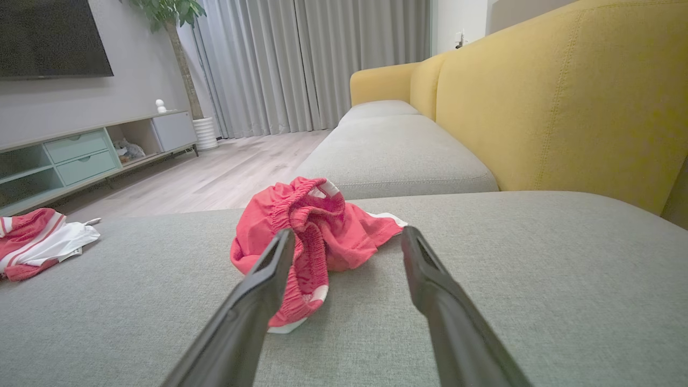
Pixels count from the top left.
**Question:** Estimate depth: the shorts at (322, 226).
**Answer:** Approximately 25.7cm.

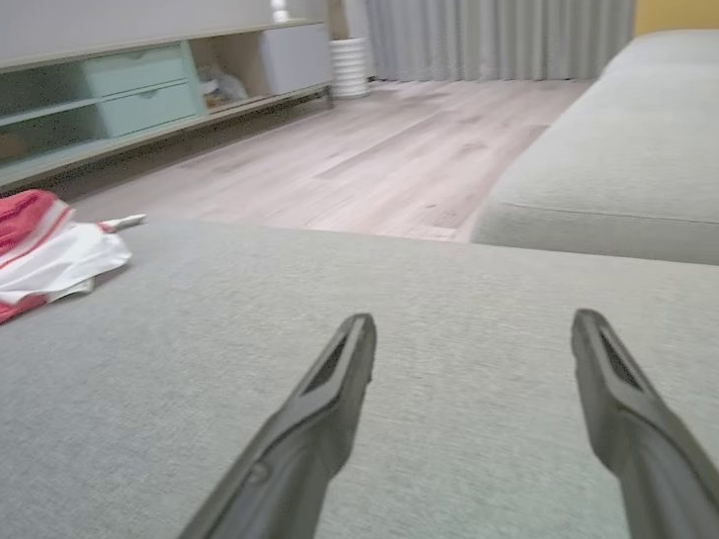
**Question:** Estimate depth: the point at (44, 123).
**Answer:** Approximately 226.4cm.

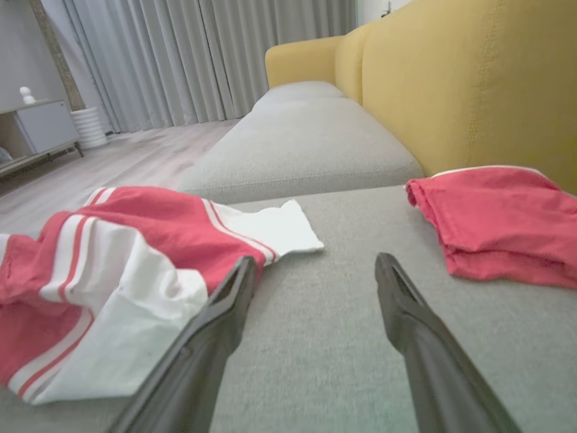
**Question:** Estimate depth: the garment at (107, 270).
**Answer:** Approximately 18.7cm.

